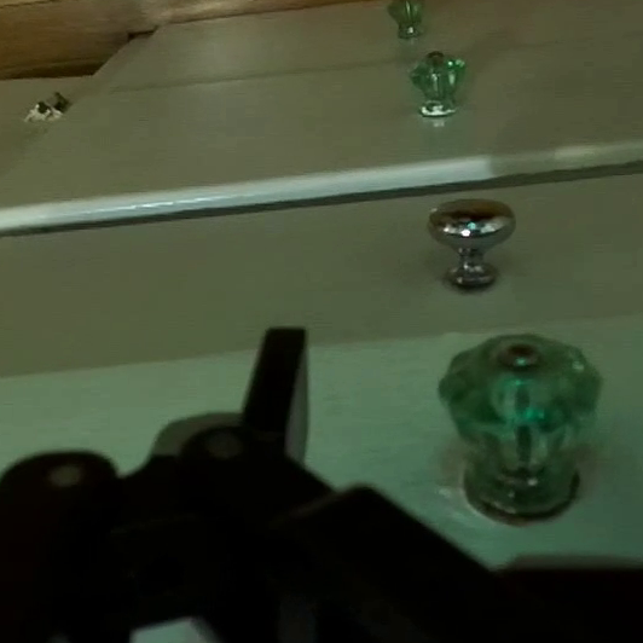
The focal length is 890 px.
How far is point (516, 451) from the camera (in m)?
0.18
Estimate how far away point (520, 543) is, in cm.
18.9
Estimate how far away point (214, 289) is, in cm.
33.9
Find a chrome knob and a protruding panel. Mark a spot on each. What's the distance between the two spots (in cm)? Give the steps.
Chrome knob: at (473, 238), depth ≈ 30.3 cm
Protruding panel: at (265, 128), depth ≈ 49.2 cm
Offset in the image plane ≈ 11.4 cm
Depth offset = 49.2 - 30.3 = 18.9 cm
Distance = √(offset in the image plane² + depth offset²) = √(11.4² + 18.9²) = 22.1 cm
